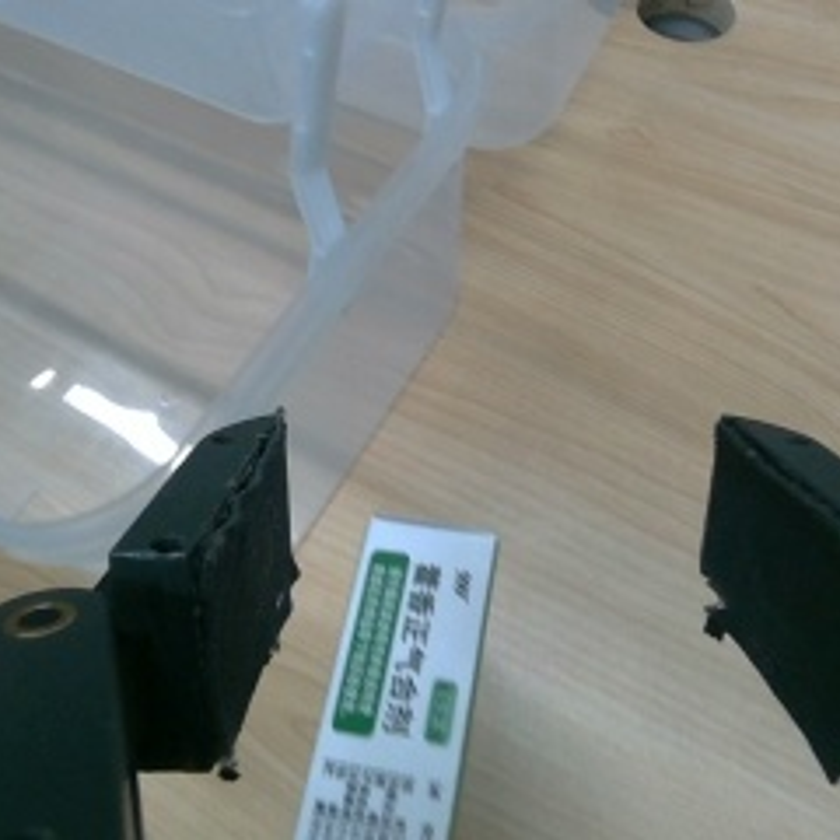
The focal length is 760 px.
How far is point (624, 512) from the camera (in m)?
0.26
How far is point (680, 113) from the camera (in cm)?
35.2
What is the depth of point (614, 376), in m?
0.28
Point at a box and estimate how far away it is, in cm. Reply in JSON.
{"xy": [400, 701], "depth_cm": 14.3}
